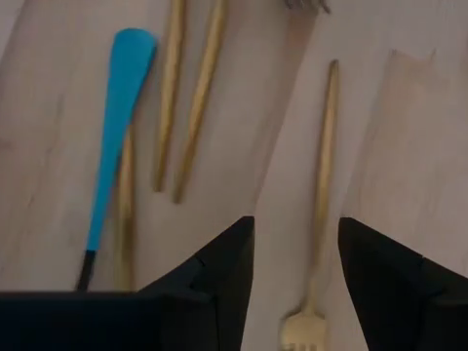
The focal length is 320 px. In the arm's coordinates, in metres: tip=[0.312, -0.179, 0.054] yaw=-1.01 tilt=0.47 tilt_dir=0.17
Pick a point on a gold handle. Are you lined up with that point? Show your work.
Gold handle: at (327, 137)
Spot straight below the gripper: (270, 223)
Offset right in the image ≈ 0.030 m
Offset up in the image ≈ 0.046 m
Image right, in the arm's axes = (cos(yaw), sin(yaw)) = (cos(-1.01), sin(-1.01)) = (0.532, -0.847)
Image up, in the arm's axes = (-sin(yaw), cos(yaw)) = (0.847, 0.532)
Move = offset right × image right + offset up × image up = 0.030 × (0.532, -0.847) + 0.046 × (0.847, 0.532) = (0.055, -0.001) m
Target = tip + move = (0.312, -0.179) + (0.055, -0.001) = (0.367, -0.180) m
Length of the move = √(0.055² + (-0.001)²) = 0.055 m
Lined up (within 0.02 m)? 0.055 ≥ 0.02, so no
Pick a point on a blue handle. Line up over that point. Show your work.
Blue handle: at (135, 44)
Spot straight below the gripper: (270, 223)
Offset right in the image ≈ -0.069 m
Offset up in the image ≈ 0.089 m
Image right, in the arm's axes = (cos(yaw), sin(yaw)) = (cos(-1.01), sin(-1.01)) = (0.532, -0.847)
Image up, in the arm's axes = (-sin(yaw), cos(yaw)) = (0.847, 0.532)
Move = offset right × image right + offset up × image up = -0.069 × (0.532, -0.847) + 0.089 × (0.847, 0.532) = (0.039, 0.106) m
Target = tip + move = (0.312, -0.179) + (0.039, 0.106) = (0.351, -0.073) m
Length of the move = √(0.039² + 0.106²) = 0.113 m
Lined up before moving (within 0.02 m)? 0.113 ≥ 0.02, so no
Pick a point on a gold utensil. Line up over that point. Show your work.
Gold utensil: at (303, 331)
Spot straight below the gripper: (270, 223)
Offset right in the image ≈ 0.018 m
Offset up in the image ≈ -0.057 m
Image right, in the arm's axes = (cos(yaw), sin(yaw)) = (cos(-1.01), sin(-1.01)) = (0.532, -0.847)
Image up, in the arm's axes = (-sin(yaw), cos(yaw)) = (0.847, 0.532)
Move = offset right × image right + offset up × image up = 0.018 × (0.532, -0.847) + (-0.057) × (0.847, 0.532) = (-0.039, -0.046) m
Target = tip + move = (0.312, -0.179) + (-0.039, -0.046) = (0.273, -0.225) m
Length of the move = √((-0.039)² + (-0.046)²) = 0.060 m
Lined up before moving (within 0.02 m)? 0.060 ≥ 0.02, so no
